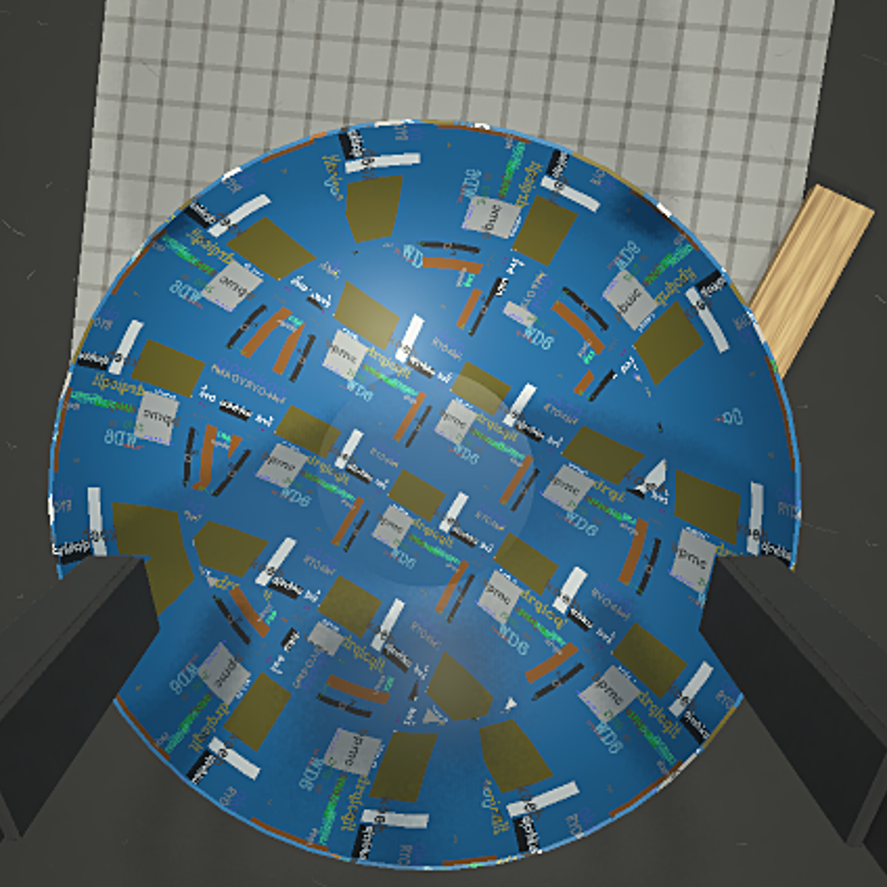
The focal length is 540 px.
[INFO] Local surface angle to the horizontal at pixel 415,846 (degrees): 87 deg
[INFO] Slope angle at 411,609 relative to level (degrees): 35 deg
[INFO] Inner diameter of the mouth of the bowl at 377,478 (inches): 8.3 inches
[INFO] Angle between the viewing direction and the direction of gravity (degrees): 2 deg
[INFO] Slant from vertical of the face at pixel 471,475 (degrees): 90 deg
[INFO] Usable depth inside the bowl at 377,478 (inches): 3.4 inches
